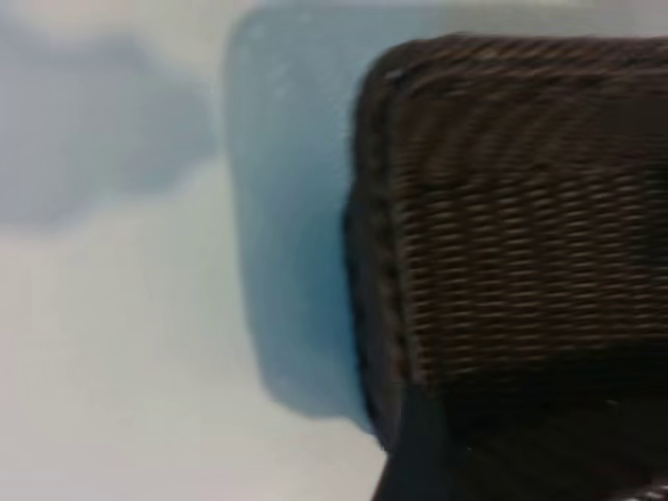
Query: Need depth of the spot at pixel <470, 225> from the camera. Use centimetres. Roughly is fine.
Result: Its depth is about 23 centimetres.
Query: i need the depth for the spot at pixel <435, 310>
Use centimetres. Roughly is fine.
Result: Its depth is about 23 centimetres.
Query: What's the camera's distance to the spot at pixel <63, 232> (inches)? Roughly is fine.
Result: About 7 inches from the camera.
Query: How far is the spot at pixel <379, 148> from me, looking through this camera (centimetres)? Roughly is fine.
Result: The spot at pixel <379, 148> sits about 16 centimetres away.
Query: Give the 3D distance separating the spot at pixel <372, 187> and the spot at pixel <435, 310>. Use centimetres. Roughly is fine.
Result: I get 9 centimetres.
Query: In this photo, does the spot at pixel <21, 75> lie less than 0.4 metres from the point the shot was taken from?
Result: yep
